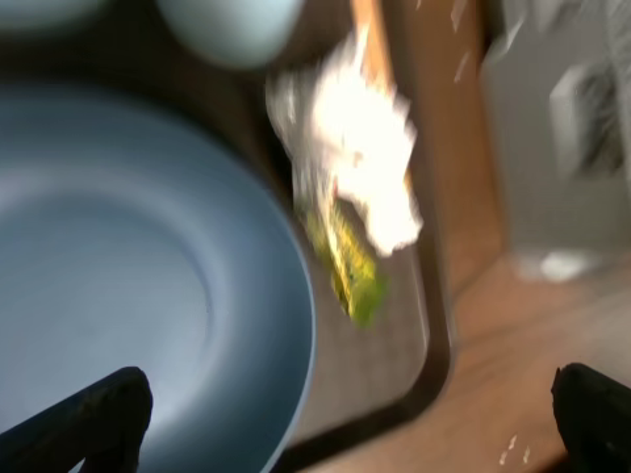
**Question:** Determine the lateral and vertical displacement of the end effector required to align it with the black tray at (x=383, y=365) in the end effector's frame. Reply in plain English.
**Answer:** Aligning the claw with the black tray at (x=383, y=365) in the gripper's frame takes 21 millimetres right and 128 millimetres down.

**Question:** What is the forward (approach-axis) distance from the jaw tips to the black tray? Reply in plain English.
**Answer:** Roughly 145 millimetres ahead of the tips.

